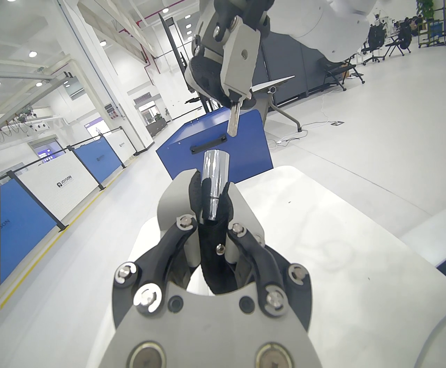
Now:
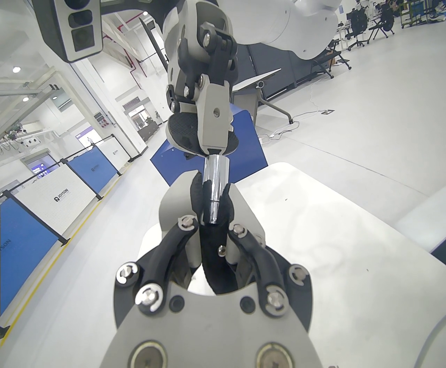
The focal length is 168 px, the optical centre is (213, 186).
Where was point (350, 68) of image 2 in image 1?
[363, 82]
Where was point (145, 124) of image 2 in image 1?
[154, 120]
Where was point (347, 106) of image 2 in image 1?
[358, 119]
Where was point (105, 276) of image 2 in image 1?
[98, 265]
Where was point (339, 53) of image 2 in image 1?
[354, 66]
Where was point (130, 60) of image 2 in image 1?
[145, 55]
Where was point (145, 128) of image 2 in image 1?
[153, 124]
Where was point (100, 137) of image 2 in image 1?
[108, 128]
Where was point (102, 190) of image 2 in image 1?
[105, 181]
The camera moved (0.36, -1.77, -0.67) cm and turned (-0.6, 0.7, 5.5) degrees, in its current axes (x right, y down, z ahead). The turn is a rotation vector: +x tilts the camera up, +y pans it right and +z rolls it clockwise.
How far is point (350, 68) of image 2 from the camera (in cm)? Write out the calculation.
In image 1: (363, 82)
Lens distortion: too large to triangulate
Estimated depth ≈ 311.3 cm
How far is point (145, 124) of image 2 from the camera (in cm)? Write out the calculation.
In image 1: (154, 120)
Lens distortion: small
With the camera's turn undone = (154, 120) rotated by (0.6, -0.7, -5.5) degrees = (145, 124)
Shift in x = 145 - 145 = 0 px, too small to triangulate
Estimated depth ≈ 701.2 cm
